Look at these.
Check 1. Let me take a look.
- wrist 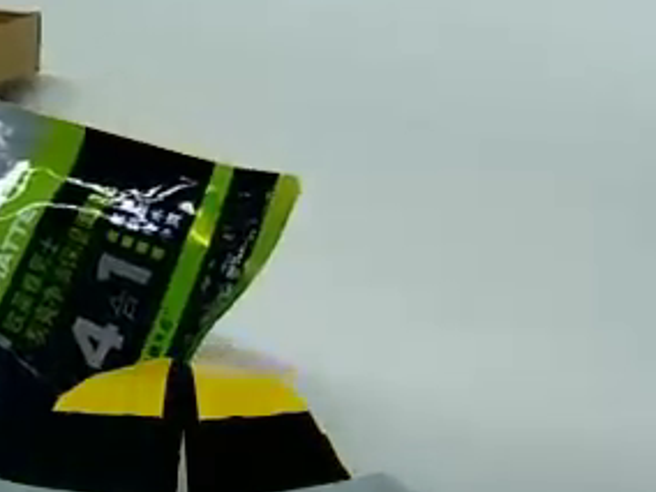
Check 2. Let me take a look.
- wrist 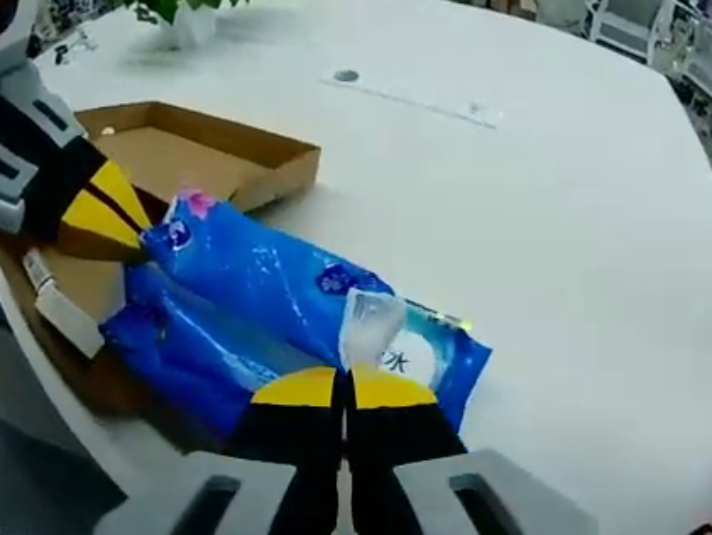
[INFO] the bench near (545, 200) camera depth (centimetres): 36.0
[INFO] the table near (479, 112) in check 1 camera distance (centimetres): 28.0
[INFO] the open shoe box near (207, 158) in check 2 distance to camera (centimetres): 37.4
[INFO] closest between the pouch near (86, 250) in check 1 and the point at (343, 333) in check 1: pouch near (86, 250) in check 1
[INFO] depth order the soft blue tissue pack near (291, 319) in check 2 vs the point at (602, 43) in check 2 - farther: point at (602, 43) in check 2
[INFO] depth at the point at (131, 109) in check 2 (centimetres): 39.4
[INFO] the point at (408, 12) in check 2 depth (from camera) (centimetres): 71.3
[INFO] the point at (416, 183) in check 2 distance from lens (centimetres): 37.9
